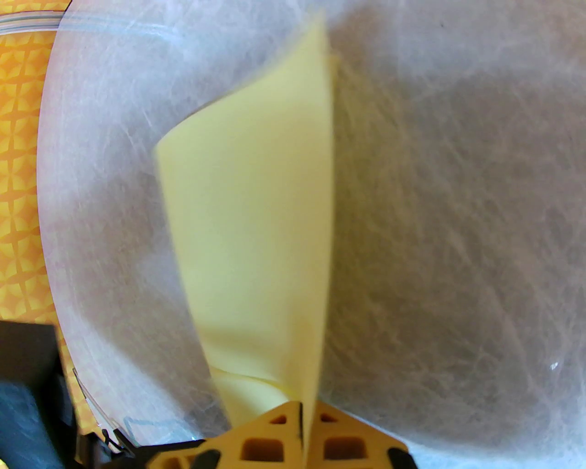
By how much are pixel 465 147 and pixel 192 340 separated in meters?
0.134

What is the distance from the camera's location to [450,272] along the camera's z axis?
6.8 cm

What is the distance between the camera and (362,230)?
0.079 metres

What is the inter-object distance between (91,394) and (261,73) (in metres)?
0.554

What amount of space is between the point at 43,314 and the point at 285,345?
583mm

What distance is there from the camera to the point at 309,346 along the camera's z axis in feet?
0.308

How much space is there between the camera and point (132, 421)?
0.260m

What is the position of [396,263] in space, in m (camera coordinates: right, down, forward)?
(0.025, 0.003, 0.076)

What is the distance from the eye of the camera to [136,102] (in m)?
0.126

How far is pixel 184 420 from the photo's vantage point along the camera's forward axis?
0.560ft

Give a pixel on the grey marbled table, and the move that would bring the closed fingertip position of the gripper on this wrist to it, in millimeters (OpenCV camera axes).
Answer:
(458, 205), offset (35, -60, -26)

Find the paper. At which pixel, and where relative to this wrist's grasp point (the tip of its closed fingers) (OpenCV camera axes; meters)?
[256, 220], offset (-0.015, -0.059, 0.006)

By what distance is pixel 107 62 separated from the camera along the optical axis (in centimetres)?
14.4

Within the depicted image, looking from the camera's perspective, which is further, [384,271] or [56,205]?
[56,205]

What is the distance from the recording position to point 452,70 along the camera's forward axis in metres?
0.056

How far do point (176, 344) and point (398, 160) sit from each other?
13.5cm

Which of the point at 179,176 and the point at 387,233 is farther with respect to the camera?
the point at 179,176

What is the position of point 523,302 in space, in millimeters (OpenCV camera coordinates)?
(55, 12, 59)

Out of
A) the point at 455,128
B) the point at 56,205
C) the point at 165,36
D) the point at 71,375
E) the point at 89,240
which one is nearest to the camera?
the point at 455,128
